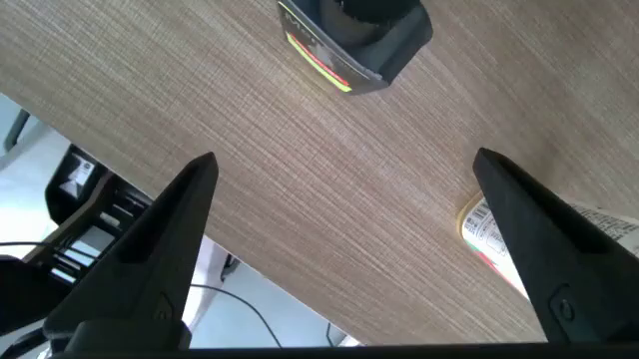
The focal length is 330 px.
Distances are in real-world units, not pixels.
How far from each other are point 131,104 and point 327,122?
0.138 meters

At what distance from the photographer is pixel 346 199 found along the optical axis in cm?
24.8

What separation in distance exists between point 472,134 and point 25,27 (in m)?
0.316

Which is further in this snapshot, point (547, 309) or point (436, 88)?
point (436, 88)

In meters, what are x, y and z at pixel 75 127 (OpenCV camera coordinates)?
(-0.171, -0.035, 0.225)

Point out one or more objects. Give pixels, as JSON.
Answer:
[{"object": "bottle", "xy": [499, 239]}]

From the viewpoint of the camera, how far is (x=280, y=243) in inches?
9.92

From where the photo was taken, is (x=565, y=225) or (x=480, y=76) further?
(x=480, y=76)

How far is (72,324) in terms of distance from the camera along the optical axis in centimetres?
6.0

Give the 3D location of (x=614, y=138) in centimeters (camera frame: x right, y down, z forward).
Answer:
(22.8, -3.0, 25.0)

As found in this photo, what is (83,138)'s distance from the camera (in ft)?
0.746

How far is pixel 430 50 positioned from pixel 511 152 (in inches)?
3.90

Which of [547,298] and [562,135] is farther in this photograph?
[562,135]

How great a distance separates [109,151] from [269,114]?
0.117 metres

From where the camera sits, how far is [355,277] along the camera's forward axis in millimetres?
262

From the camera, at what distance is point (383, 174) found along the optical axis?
0.804 feet

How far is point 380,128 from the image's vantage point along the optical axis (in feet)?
0.781

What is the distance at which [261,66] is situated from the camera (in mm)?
225
